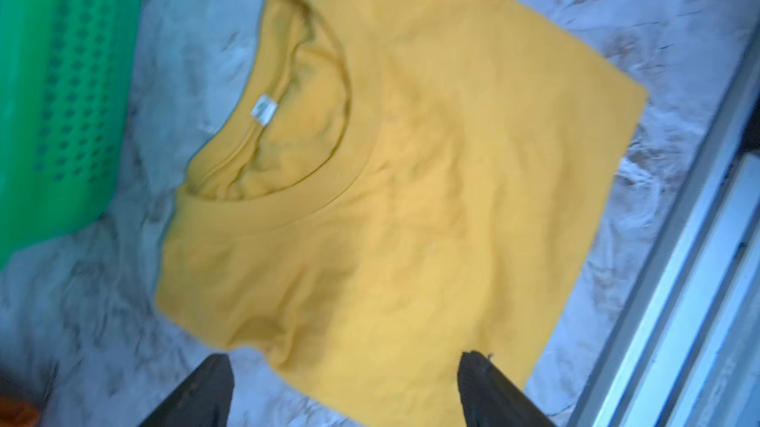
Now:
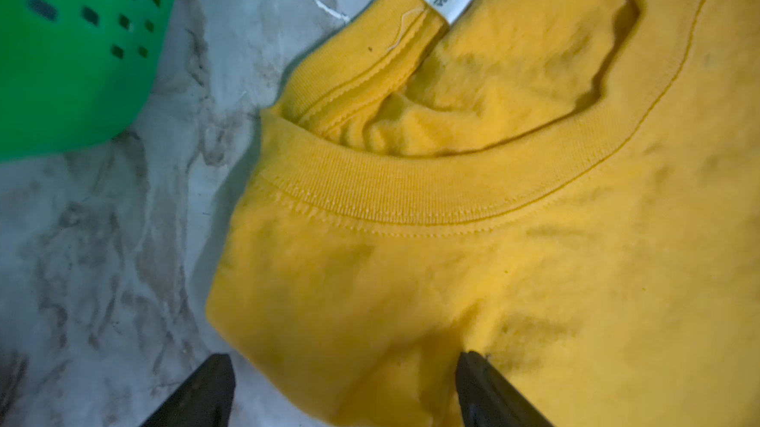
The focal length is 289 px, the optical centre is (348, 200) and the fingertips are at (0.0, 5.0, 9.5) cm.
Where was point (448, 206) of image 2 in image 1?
[273, 219]
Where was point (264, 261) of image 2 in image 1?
[180, 268]
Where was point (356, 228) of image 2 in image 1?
[226, 240]
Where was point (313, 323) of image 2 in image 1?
[210, 296]
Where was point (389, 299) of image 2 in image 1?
[248, 275]
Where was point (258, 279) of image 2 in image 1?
[178, 279]
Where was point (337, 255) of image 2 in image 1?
[218, 256]
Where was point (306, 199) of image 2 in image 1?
[198, 231]
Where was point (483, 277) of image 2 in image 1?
[299, 253]
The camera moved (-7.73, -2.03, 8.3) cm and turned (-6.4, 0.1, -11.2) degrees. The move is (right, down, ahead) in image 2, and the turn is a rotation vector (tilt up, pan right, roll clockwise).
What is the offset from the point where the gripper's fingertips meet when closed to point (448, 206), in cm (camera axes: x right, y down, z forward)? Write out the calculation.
In image 1: (273, 219)
Lens distortion: small
With the camera's turn undone = (273, 219) rotated by (6.4, -0.1, 11.2) degrees = (273, 172)
Parallax in x = 273 − 448 = -175 px
Pixels from centre = 273 − 348 = -75 px
Depth = (focal length × move right − pixels from centre × move ahead) ÷ parallax = (289 × (-7.73) − (-75) × 8.3) ÷ (-175) = (-2233.97 − (-622.5)) ÷ (-175) = -1611.47 ÷ (-175) = 9.2 cm
Right of the camera = (x − centre x) × depth ÷ focal length = (448 − 348) × 9.2 ÷ 289 = 3.2 cm
Down from the camera = (y − centre y) × depth ÷ focal length = (206 − 200) × 9.2 ÷ 289 = 0.2 cm
Offset = (right, down, depth) − fingertips = (3.2, 0.2, 9.2) − (0.0, 5.0, 9.5) = (3.2, -4.8, -0.3) cm
Between the fingers? no
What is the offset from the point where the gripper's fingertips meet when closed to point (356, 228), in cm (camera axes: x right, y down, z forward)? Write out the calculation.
In image 1: (226, 240)
Lens distortion: small
With the camera's turn undone = (226, 240) rotated by (6.4, -0.1, 11.2) degrees = (224, 183)
Parallax in x = 224 − 356 = -132 px
Pixels from centre = 224 − 348 = -124 px
Depth = (focal length × move right − pixels from centre × move ahead) ÷ parallax = (289 × (-7.73) − (-124) × 8.3) ÷ (-132) = (-2233.97 − (-1029.2)) ÷ (-132) = -1204.77 ÷ (-132) = 9.1 cm
Right of the camera = (x − centre x) × depth ÷ focal length = (356 − 348) × 9.1 ÷ 289 = 0.3 cm
Down from the camera = (y − centre y) × depth ÷ focal length = (228 − 200) × 9.1 ÷ 289 = 0.9 cm
Offset = (right, down, depth) − fingertips = (0.3, 0.9, 9.1) − (0.0, 5.0, 9.5) = (0.3, -4.1, -0.4) cm
Between the fingers? no
